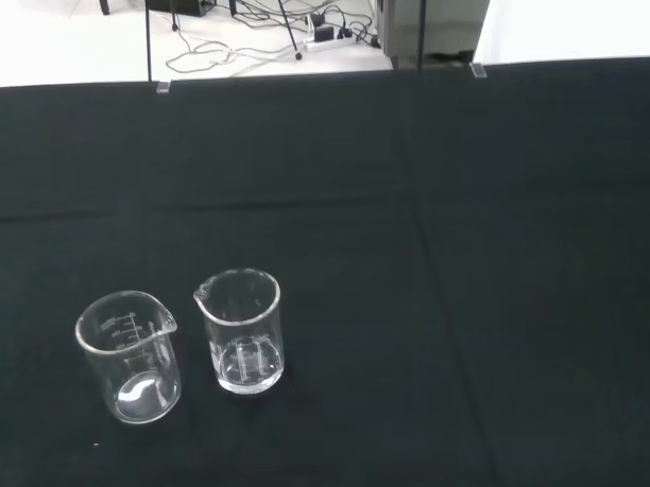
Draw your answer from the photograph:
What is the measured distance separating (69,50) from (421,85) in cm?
188.1

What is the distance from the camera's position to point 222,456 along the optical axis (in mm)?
533

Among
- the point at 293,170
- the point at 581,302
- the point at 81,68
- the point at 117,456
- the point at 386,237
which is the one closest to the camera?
the point at 117,456

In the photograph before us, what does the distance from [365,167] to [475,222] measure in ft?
0.548

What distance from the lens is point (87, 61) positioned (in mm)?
2378

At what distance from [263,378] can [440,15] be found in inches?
72.67

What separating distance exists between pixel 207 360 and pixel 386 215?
0.278m

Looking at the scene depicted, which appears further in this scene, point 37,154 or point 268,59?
point 268,59

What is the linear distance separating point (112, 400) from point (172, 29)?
231.2cm

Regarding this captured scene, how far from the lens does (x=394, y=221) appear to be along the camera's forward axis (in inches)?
29.76

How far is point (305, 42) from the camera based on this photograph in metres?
2.483

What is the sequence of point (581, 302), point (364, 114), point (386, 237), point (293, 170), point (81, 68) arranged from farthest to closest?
point (81, 68) > point (364, 114) > point (293, 170) > point (386, 237) > point (581, 302)

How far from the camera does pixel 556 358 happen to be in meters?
0.603

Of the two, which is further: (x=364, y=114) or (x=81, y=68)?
(x=81, y=68)

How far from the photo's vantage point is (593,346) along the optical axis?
613 millimetres

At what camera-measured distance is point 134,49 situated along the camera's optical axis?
2447 mm

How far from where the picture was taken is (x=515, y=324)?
0.635 m

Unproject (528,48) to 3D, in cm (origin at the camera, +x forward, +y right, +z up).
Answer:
(199.9, 62.2, 59.9)

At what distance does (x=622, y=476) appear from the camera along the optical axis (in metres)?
0.516

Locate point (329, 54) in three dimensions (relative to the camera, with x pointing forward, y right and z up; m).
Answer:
(2.428, 0.018, 0.708)

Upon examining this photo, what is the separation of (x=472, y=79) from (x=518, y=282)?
44.9 cm

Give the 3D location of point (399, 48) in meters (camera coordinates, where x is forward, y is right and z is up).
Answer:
(2.200, 0.253, 0.662)

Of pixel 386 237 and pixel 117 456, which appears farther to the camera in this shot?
pixel 386 237
